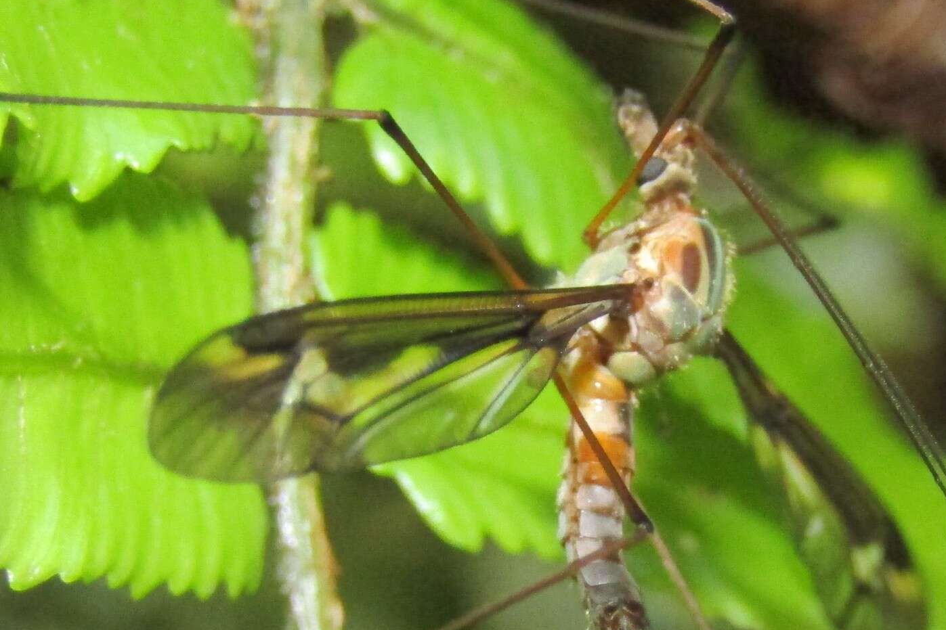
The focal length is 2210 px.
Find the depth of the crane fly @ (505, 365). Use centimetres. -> about 7.9 centimeters
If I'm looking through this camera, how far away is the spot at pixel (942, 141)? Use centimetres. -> about 10.2 centimeters
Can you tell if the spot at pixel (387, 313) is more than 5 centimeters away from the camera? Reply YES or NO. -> YES
